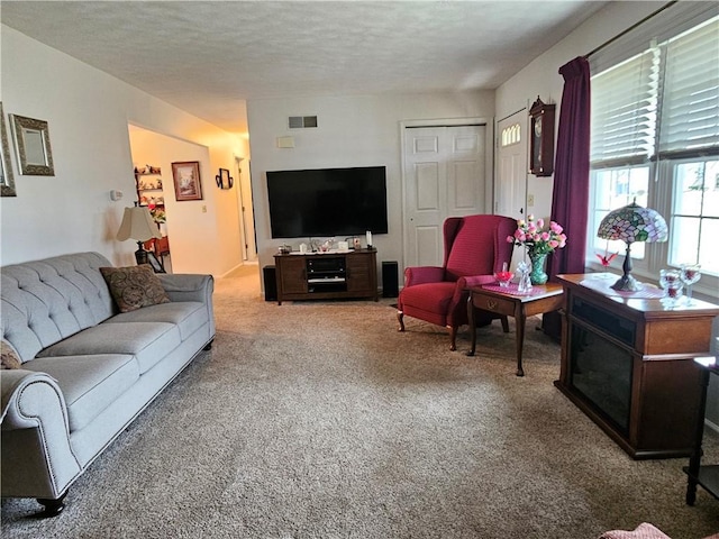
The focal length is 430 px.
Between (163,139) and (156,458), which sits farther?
(163,139)

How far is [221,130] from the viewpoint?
7.19m

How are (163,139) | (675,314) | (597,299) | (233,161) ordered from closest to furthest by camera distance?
(675,314) < (597,299) < (163,139) < (233,161)

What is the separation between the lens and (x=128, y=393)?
7.63 feet

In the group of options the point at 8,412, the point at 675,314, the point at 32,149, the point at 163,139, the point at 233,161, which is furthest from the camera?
the point at 233,161

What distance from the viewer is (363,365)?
323cm

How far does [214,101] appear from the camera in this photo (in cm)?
516

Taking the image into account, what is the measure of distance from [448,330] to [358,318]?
3.25ft

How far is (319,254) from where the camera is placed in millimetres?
5102

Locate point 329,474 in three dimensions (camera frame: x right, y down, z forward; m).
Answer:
(-0.14, 0.95, 1.98)

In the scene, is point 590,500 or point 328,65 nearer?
point 590,500

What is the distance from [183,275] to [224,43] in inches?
73.7

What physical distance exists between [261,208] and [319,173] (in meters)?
0.87

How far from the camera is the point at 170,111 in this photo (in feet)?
17.0

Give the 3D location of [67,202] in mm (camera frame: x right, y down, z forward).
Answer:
(-2273, -521, 3342)

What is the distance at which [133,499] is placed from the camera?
1874 millimetres

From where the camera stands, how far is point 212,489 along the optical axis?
1913 mm

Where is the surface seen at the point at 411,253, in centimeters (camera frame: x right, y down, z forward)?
(68, -21, 558)

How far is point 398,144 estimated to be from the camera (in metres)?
5.35

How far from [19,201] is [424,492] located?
3.07 m

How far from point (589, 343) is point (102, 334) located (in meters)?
2.88

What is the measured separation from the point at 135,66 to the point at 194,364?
104 inches

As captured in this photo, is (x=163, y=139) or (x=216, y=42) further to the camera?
(x=163, y=139)
